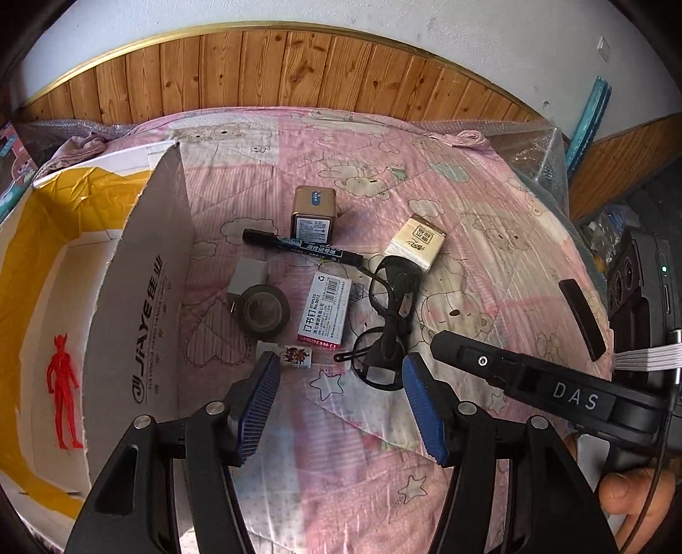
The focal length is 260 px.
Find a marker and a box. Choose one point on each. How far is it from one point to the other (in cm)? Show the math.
Marker: pixel (256, 237), depth ≈ 27.0 cm
Box: pixel (323, 320), depth ≈ 22.9 cm
Difference across the image ≈ 11.2 cm
Depth difference = 27.0 - 22.9 = 4.1 cm
Straight-line distance = √(difference across the image² + depth difference²) = √(11.2² + 4.1²) = 11.9 cm
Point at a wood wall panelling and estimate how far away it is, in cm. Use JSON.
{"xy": [309, 68], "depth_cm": 41.2}
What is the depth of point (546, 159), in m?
0.626
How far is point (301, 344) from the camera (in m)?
0.227
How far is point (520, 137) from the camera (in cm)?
59.8
